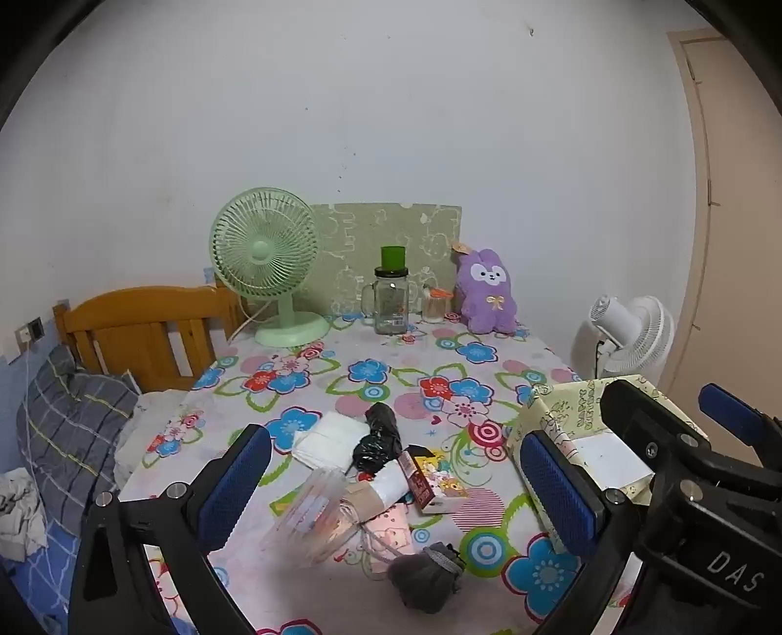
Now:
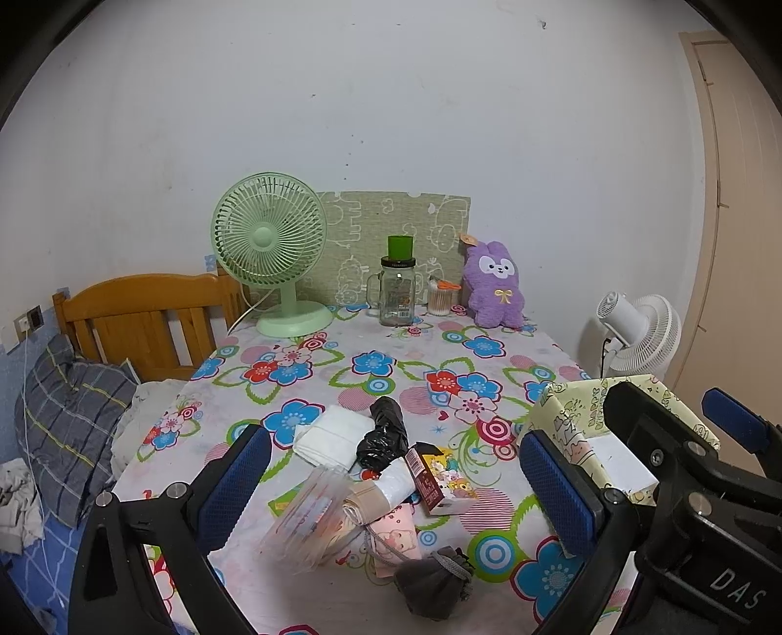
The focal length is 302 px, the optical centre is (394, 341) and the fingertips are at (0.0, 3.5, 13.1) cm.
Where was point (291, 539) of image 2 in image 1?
[291, 536]
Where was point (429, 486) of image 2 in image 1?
[421, 485]
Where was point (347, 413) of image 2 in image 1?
[343, 419]
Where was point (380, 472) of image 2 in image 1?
[375, 474]
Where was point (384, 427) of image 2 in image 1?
[379, 431]
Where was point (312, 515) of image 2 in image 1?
[310, 514]
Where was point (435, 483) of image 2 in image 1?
[427, 483]
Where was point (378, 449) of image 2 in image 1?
[373, 452]
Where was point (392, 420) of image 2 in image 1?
[386, 424]
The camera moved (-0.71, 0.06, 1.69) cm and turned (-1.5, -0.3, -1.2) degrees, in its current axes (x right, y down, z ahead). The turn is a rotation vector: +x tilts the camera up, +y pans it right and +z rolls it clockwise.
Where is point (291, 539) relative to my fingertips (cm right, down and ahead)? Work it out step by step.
In image 1: (291, 536)
Lens distortion: large, but it has little effect on this depth
Without the rotation = (291, 536) rotated by (1.5, 0.3, 1.2) degrees = (291, 523)
Parallax in y = 523 - 539 = -16 px
Pixels from centre = 523 - 341 = 182 px
Depth = (focal length * move down - pixels from centre * move ahead) / parallax = (302 * 0.06 - 182 * 1.69) / (-16) = (18.12 - 307.58) / (-16) = -289.46 / (-16) = 18.1 cm
Right of the camera: about -7.7 cm
Down from the camera: about 14.8 cm
From the fingertips = (right, down, depth) - fingertips = (-7.7, 14.8, 18.1) - (0.0, 3.5, 13.1) = (-7.7, 11.3, 5.0) cm
Is that point where the fingertips would close? no
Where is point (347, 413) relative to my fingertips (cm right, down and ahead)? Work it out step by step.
In image 1: (343, 419)
Lens distortion: small
Without the rotation = (343, 419) rotated by (1.5, 0.3, 1.2) degrees = (343, 409)
Parallax in x = 343 - 347 = -4 px, too small to triangulate
Depth by eye: about 34.8 cm
Right of the camera: about -5.6 cm
Down from the camera: about 8.6 cm
From the fingertips = (right, down, depth) - fingertips = (-5.6, 8.6, 34.8) - (0.0, 3.5, 13.1) = (-5.6, 5.1, 21.7) cm
Is that point where the fingertips would close? no
